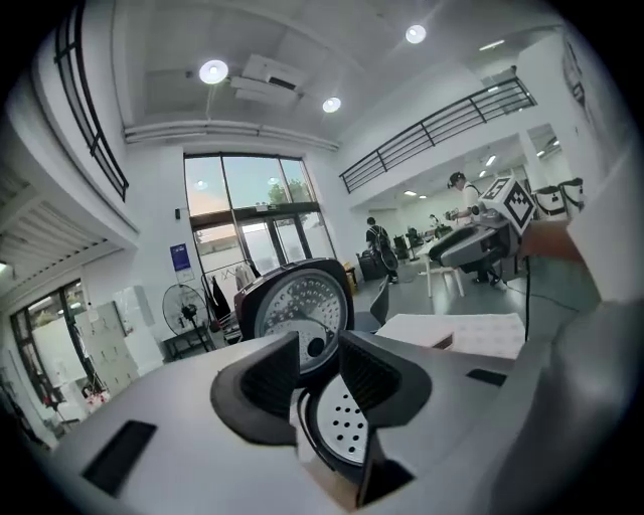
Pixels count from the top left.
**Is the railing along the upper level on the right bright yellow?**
No, it's black.

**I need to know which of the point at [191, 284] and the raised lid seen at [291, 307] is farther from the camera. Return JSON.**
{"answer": "point at [191, 284]"}

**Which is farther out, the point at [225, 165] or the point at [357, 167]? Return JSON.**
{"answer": "point at [357, 167]"}

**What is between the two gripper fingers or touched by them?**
Part of a dark-rimmed appliance

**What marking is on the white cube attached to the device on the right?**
It has a black and white square pattern, like a printed tracking marker.

